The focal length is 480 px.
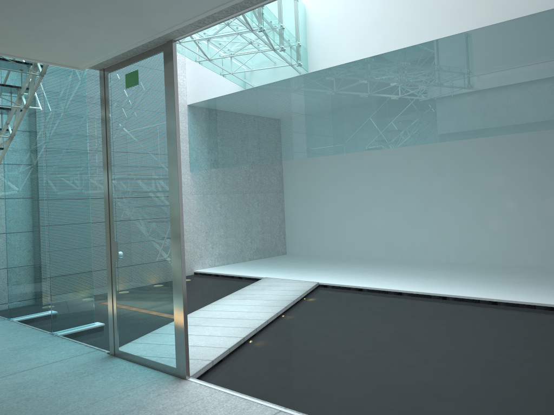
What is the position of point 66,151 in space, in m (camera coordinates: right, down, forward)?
(-1.68, -0.31, 3.83)

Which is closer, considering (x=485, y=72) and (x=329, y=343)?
(x=329, y=343)

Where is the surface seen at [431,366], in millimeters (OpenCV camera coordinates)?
(983, 1119, 3051)

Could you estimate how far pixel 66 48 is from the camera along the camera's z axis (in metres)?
2.85

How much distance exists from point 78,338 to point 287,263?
178 inches

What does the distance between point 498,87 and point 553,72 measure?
473 millimetres

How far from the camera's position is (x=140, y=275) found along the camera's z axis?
3160 millimetres

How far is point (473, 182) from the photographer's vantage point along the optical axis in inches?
276

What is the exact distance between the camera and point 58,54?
295 centimetres

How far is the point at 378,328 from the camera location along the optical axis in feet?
13.1

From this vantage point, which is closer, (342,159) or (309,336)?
(309,336)

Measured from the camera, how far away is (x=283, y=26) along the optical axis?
16.9 ft

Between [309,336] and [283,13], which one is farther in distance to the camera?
[283,13]

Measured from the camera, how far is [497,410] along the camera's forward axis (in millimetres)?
2398

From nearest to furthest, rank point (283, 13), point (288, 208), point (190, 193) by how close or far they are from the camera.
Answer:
point (283, 13) → point (190, 193) → point (288, 208)

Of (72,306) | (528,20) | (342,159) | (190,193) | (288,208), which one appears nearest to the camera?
(72,306)

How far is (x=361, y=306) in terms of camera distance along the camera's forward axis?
190 inches

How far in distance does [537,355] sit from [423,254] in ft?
14.4

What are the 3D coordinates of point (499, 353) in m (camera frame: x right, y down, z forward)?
(1.50, 1.10, 3.25)

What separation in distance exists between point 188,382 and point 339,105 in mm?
3893

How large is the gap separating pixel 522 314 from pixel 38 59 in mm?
4325

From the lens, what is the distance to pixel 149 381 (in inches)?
112

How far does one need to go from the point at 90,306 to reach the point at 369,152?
18.4ft
